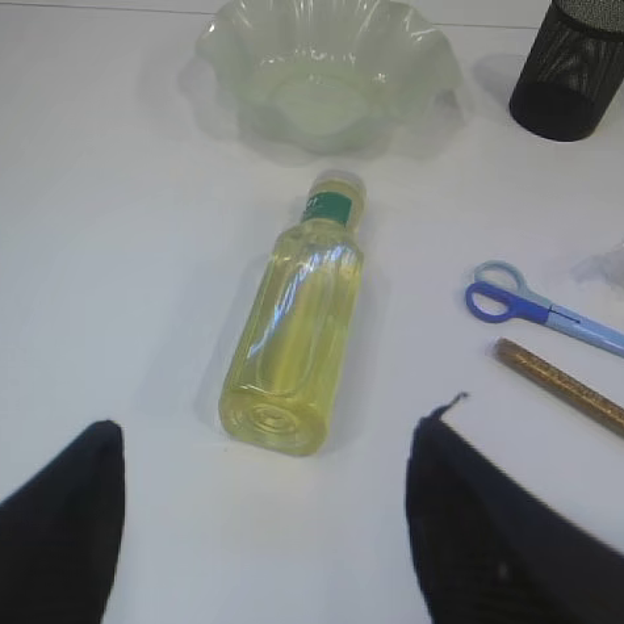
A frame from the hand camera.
Would a robot that believes the blue scissors is further right than the bottle @ (281, 384) in this view be mistaken? -> No.
In the camera's view, which way, right or left, should the blue scissors be pushed to move it away from the gripper? -> Right.
